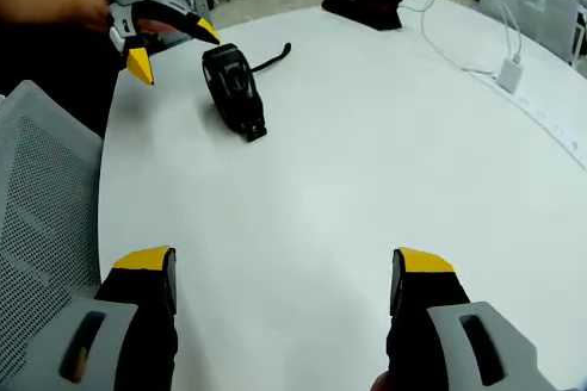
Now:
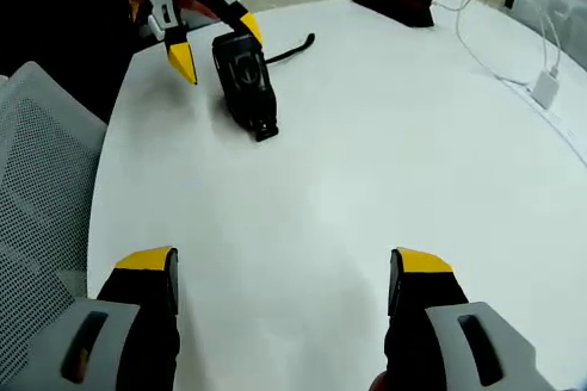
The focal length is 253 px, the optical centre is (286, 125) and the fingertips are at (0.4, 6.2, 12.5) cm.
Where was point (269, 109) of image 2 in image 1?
[257, 112]
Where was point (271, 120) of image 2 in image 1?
[260, 122]
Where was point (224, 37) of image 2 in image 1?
[214, 51]
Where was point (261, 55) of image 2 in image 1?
[247, 65]
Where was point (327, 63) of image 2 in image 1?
[306, 69]
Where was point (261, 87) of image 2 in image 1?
[249, 94]
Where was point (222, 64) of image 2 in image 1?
[213, 75]
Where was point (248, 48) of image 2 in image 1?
[236, 59]
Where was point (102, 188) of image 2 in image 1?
[104, 200]
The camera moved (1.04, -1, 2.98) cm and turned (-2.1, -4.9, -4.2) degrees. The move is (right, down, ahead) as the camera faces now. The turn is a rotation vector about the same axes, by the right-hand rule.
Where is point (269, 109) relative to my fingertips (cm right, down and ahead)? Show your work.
Same point in image 1: (257, 112)
Lens distortion: small
With the camera's turn undone = (257, 112) rotated by (2.1, 4.9, 4.2) degrees = (280, 101)
Disparity in x = 280 − 269 = 11 px
Pixels from centre = 280 − 286 = -6 px
Depth = (focal length × move right − pixels from centre × move ahead) / disparity = (253 × 1.04 − (-6) × 2.98) / 11 = (263.12 − (-17.88)) / 11 = 281 / 11 = 25.5 cm
Right of the camera = (x − centre x) × depth / focal length = (269 − 286) × 25.5 / 253 = -1.7 cm
Down from the camera = (y − centre y) × depth / focal length = (109 − 125) × 25.5 / 253 = -1.6 cm
From the fingertips = (right, down, depth) − fingertips = (-1.7, -1.6, 25.5) − (0.4, 6.2, 12.5) = (-2.1, -7.8, 13.0) cm
Between the fingers? no
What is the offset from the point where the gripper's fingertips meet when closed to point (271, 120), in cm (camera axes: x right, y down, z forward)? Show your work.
Same point in image 1: (260, 122)
Lens distortion: small
With the camera's turn undone = (260, 122) rotated by (2.1, 4.9, 4.2) degrees = (282, 112)
Disparity in x = 282 − 271 = 11 px
Pixels from centre = 282 − 286 = -4 px
Depth = (focal length × move right − pixels from centre × move ahead) / disparity = (253 × 1.04 − (-4) × 2.98) / 11 = (263.12 − (-11.92)) / 11 = 275.04 / 11 = 25.0 cm
Right of the camera = (x − centre x) × depth / focal length = (271 − 286) × 25.0 / 253 = -1.5 cm
Down from the camera = (y − centre y) × depth / focal length = (120 − 125) × 25.0 / 253 = -0.5 cm
From the fingertips = (right, down, depth) − fingertips = (-1.5, -0.5, 25.0) − (0.4, 6.2, 12.5) = (-1.9, -6.7, 12.5) cm
Between the fingers? no
